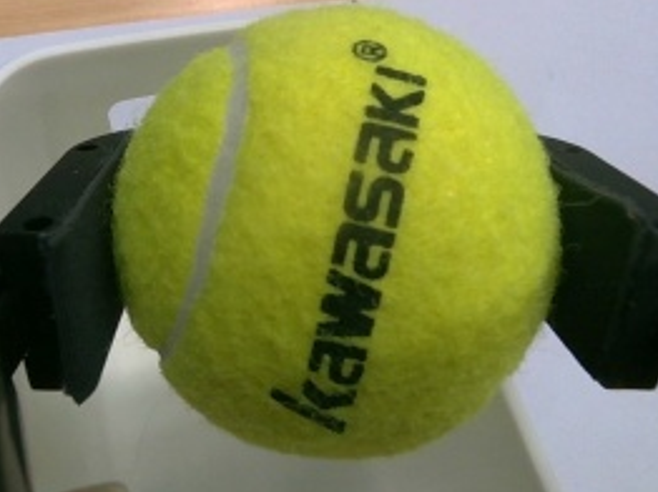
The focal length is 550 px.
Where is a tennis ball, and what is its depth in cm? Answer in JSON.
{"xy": [335, 224], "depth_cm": 6.8}
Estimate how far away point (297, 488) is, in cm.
18.0
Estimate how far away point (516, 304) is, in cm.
7.4
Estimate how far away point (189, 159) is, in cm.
7.4
